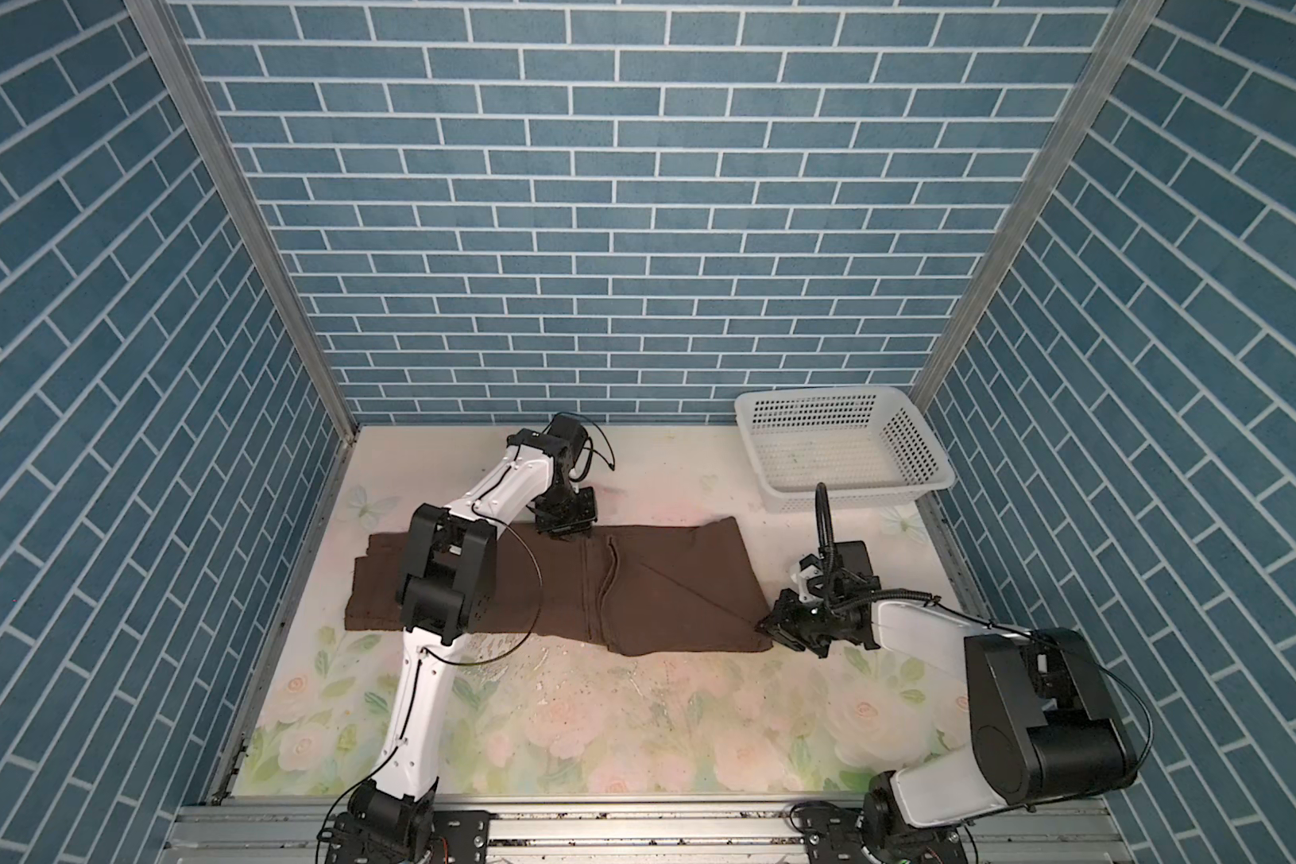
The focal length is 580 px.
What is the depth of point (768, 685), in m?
0.892
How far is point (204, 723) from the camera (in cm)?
82.4
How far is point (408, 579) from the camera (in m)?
0.632
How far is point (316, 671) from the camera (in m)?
0.902
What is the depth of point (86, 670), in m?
0.633
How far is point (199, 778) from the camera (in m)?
0.817
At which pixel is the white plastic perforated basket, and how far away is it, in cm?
(810, 449), 119.9 cm
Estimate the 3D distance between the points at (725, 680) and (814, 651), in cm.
14.1
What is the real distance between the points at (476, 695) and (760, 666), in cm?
43.6
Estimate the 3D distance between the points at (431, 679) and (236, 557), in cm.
46.7
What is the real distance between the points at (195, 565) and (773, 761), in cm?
83.7
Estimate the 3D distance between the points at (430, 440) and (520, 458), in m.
0.535
